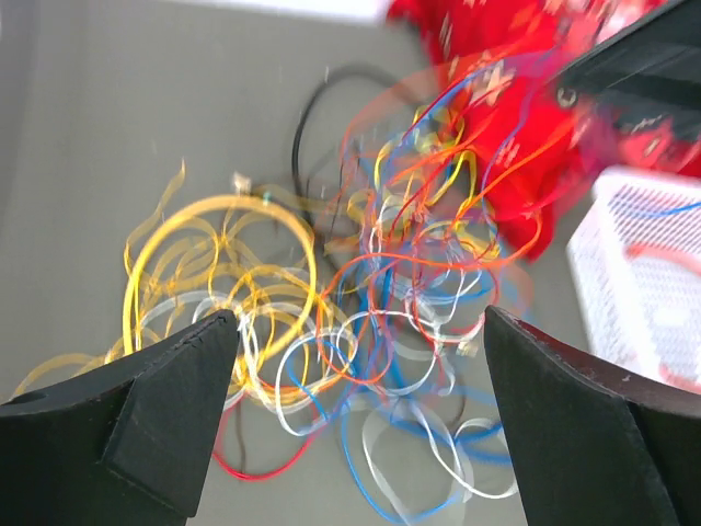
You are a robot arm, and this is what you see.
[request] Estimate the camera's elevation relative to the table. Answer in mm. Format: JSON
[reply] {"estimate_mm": 392}
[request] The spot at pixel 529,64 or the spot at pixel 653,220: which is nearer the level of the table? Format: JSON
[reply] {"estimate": "spot at pixel 653,220"}
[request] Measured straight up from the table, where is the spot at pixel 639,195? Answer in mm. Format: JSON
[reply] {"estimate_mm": 86}
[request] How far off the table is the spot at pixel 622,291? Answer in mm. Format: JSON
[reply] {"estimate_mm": 98}
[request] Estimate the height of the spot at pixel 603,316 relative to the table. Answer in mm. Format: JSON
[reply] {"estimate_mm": 41}
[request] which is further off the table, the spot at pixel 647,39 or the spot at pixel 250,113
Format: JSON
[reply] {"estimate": "spot at pixel 647,39"}
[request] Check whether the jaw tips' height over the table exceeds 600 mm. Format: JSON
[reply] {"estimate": false}
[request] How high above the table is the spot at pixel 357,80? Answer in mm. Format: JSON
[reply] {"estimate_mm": 0}
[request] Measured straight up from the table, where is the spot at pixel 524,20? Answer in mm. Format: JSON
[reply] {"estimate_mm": 129}
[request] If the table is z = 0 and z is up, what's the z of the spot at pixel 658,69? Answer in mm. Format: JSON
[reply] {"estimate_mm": 304}
